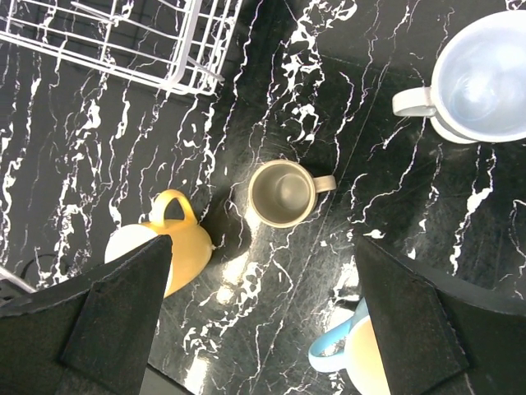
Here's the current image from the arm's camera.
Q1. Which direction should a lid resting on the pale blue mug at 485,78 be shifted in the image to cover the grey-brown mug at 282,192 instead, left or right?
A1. Left

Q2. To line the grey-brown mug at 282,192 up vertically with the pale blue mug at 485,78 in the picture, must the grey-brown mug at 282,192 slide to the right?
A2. Yes

